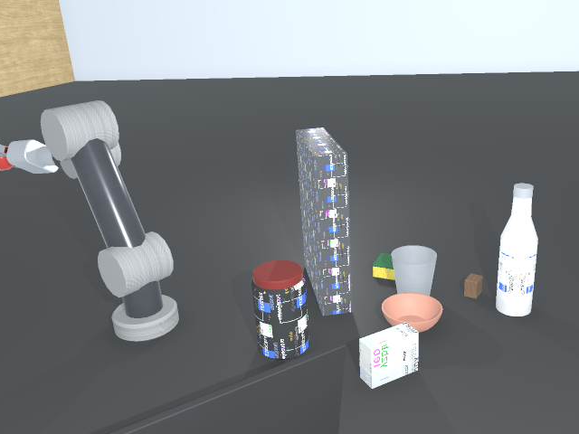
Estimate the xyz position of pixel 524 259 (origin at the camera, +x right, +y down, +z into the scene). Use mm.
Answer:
(395, 72, 923)

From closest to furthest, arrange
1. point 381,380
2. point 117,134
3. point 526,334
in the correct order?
point 381,380
point 526,334
point 117,134

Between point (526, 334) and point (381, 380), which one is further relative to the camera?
point (526, 334)

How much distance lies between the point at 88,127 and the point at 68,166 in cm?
24.7

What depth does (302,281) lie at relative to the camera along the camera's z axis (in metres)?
0.876

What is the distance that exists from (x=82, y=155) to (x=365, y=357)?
567 mm

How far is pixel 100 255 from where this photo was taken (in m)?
0.961

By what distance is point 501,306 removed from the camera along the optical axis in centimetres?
97.4

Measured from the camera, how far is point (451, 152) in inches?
78.32

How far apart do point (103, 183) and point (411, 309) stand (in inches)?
22.74

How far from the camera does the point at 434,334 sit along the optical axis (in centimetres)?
93.0

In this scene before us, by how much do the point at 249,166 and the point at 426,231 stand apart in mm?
837

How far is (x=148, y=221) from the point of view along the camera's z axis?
1544 mm

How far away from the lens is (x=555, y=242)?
1.229m

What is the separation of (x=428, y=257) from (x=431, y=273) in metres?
0.047

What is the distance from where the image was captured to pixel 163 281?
1192 mm

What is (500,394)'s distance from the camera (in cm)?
78.1

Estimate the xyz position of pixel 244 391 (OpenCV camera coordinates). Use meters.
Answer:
(-0.040, 0.157, 0.499)

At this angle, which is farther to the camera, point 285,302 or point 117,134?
point 117,134

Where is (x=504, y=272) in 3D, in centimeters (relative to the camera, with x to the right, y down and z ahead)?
(37.1, 9.6, 95.0)

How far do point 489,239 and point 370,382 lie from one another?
0.605 meters

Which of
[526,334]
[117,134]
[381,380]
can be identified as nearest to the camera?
[381,380]
